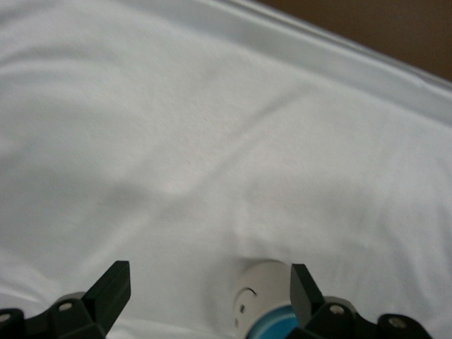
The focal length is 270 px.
Q1. Operator question: is the off-white cylindrical mug located at (x=263, y=280) to the gripper's left in this view? Yes or no?
A1. No.

Q2. what is distance of the off-white cylindrical mug located at (x=263, y=280) to the camera
A2. Around 26.3 centimeters.

Q3. Robot, how far up or down in your own frame do you need to shift to line up with the off-white cylindrical mug located at (x=263, y=280)?
A3. Down: 5.1 centimeters.

